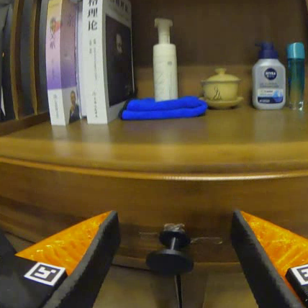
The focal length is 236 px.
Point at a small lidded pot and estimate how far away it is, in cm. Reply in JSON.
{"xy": [221, 88], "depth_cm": 41.0}
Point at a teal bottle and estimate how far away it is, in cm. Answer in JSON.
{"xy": [296, 74], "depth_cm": 39.9}
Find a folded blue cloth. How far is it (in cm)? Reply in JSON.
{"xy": [165, 105], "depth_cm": 36.6}
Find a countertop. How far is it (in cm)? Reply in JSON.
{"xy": [210, 141], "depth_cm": 23.5}
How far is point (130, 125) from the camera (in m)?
0.32
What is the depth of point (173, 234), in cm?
15.8
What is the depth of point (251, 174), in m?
0.16
